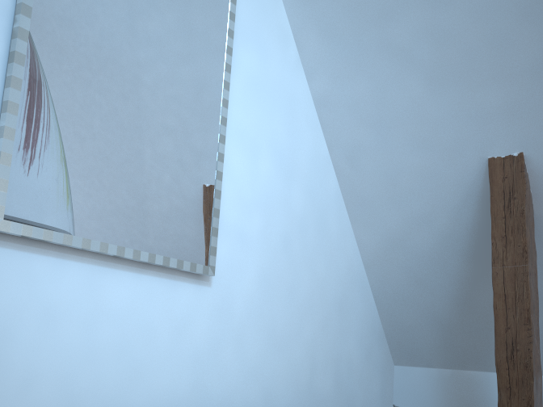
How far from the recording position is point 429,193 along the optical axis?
3.37 metres

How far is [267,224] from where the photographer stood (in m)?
3.03

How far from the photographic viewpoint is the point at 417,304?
3.72 metres

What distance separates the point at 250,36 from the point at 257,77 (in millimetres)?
168

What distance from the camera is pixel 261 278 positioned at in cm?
297

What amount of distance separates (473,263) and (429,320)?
1.49 feet

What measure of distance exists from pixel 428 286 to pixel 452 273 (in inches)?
6.2

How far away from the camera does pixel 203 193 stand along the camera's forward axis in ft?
8.62

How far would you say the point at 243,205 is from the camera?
2894mm

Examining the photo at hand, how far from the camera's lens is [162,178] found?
96.4 inches

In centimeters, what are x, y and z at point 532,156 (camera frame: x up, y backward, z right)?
(20, -306, 110)

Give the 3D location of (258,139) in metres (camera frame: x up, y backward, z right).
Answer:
(0.27, -3.02, -0.05)

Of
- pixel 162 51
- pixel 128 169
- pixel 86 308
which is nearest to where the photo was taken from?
pixel 86 308

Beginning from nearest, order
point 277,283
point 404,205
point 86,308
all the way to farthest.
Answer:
point 86,308 < point 277,283 < point 404,205

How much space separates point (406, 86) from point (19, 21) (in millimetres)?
1748

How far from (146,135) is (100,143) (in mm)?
214

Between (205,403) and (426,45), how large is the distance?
1712mm

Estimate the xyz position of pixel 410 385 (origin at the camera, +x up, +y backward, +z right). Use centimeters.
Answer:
(-100, -394, 76)

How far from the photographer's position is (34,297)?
6.60 ft

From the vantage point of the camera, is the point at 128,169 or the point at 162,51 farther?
the point at 162,51

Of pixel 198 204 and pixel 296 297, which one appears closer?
pixel 198 204

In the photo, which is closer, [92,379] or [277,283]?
[92,379]

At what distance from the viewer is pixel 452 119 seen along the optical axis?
3.15 meters
